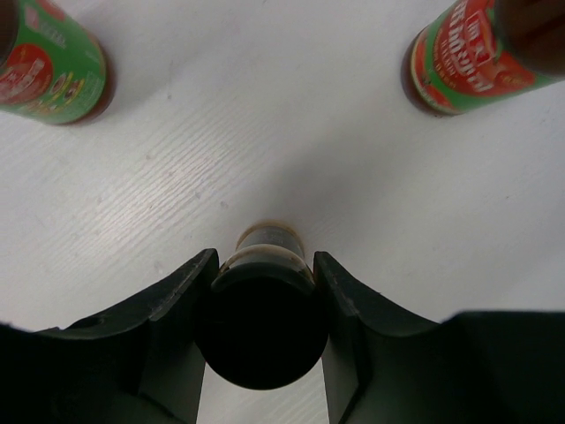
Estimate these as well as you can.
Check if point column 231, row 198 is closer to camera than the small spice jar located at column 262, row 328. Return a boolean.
False
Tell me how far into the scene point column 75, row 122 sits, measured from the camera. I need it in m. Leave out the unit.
0.179
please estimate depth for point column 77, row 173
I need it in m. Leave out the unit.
0.190
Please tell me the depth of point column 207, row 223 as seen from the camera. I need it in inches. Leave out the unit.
7.9
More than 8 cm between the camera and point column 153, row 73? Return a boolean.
True
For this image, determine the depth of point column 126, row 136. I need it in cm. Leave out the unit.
19.0
